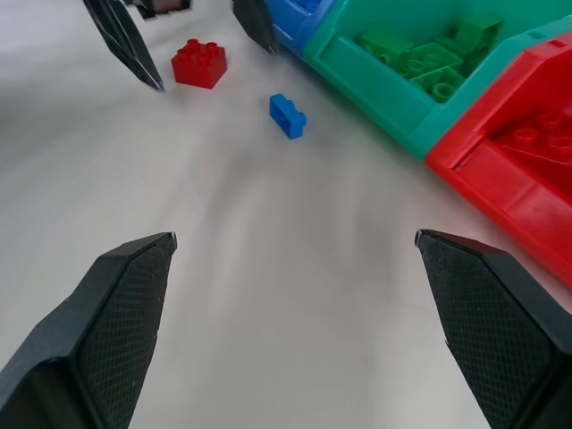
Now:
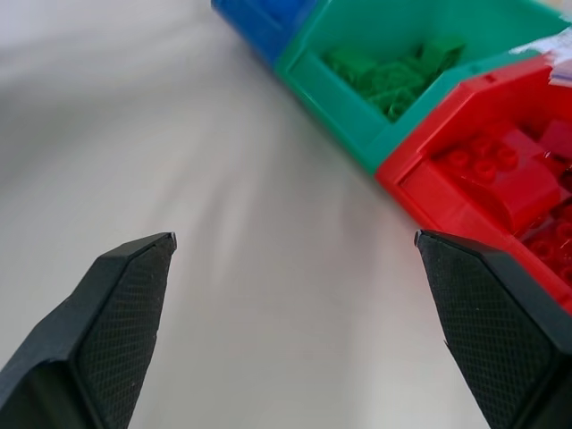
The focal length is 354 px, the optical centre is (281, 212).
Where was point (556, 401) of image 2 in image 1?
on the gripper
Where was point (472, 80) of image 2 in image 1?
[537, 47]
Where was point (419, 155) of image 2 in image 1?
[478, 134]
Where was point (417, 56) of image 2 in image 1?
[451, 37]
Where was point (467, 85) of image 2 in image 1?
[533, 52]
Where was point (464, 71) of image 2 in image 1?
[525, 38]
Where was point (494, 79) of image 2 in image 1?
[563, 45]
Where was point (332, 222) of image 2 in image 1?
[379, 215]
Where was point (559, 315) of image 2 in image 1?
on the gripper
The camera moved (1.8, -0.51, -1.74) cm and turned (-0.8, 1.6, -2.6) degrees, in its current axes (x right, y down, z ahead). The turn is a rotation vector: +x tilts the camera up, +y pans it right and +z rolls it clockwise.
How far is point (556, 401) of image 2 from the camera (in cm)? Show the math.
Same point in image 1: it moves with the camera, so can't triangulate
Estimated depth ≈ 5.6 cm
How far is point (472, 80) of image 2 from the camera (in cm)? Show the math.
Same point in image 1: (537, 47)
Lens distortion: small
With the camera's turn undone = (537, 47) rotated by (0.8, -1.6, 2.6) degrees = (531, 56)
Disparity in x = 531 - 472 = 59 px
Pixels from centre = 531 - 281 = 250 px
Depth = (focal length × move right - pixels from centre × move ahead) / disparity = (354 × 1.8 - 250 × (-1.74)) / 59 = (637.2 - (-435)) / 59 = 1072.2 / 59 = 18.2 cm
